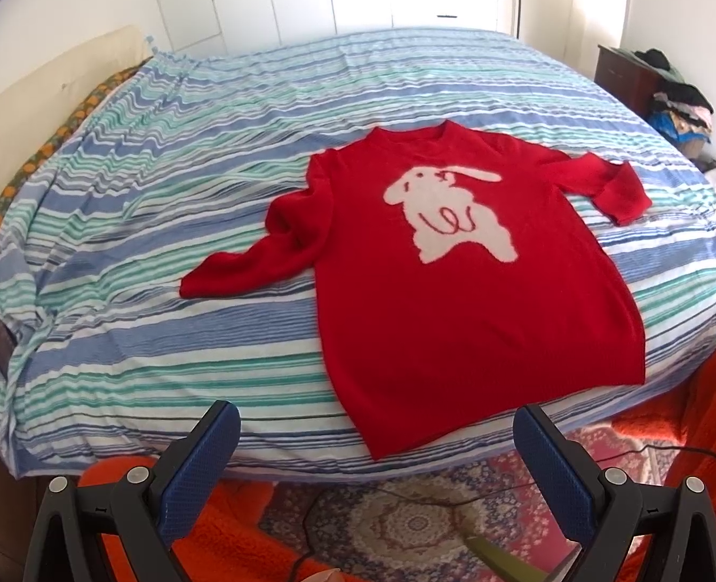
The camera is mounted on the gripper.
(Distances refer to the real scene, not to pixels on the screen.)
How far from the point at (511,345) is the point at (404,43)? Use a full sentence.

Going straight from the point at (404,43) to the point at (511,345) covers 130.9 centimeters.

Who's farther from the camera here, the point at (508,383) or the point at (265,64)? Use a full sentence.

Comparing the point at (508,383) with the point at (265,64), the object at greater depth is the point at (265,64).

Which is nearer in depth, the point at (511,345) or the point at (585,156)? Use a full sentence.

Between the point at (511,345) and the point at (585,156), the one more in the foreground is the point at (511,345).

